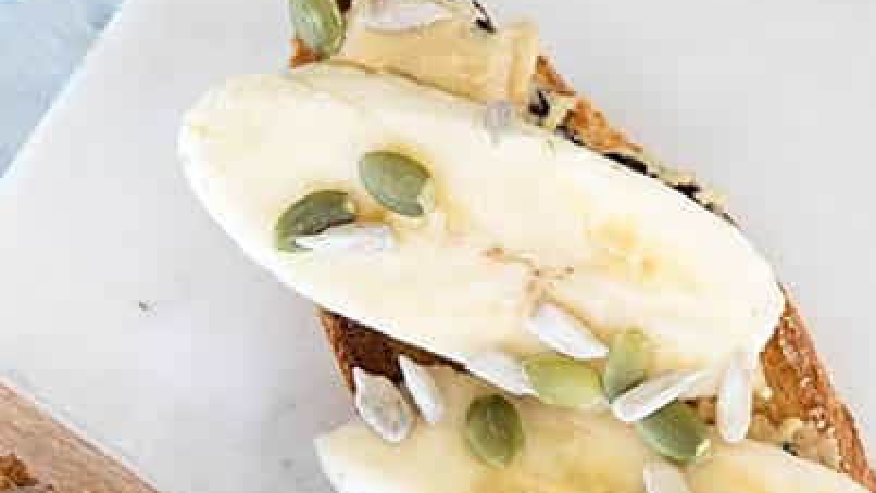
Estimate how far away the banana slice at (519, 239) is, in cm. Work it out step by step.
Opposite edges: (181, 129), (770, 337)
Actual size ≈ 8.7 cm
Apparent size = √((770 − 181)² + (337 − 129)²) = 625 px
Focal length ≈ 4470 px
Depth = focal length × actual size ÷ apparent size = 4470 × 8.7 ÷ 625 = 62.2 cm
